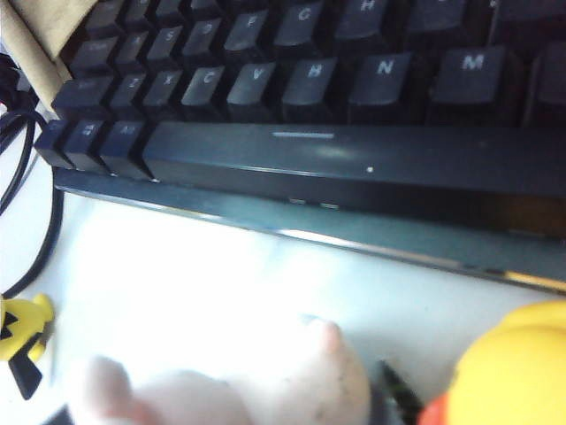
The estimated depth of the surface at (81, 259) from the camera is 17 cm.
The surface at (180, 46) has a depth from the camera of 14 cm.
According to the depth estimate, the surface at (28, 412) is 15 cm from the camera.
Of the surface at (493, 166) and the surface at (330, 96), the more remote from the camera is the surface at (330, 96).
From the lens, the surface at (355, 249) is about 10 cm away.
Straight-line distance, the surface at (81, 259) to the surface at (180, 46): 10 cm.
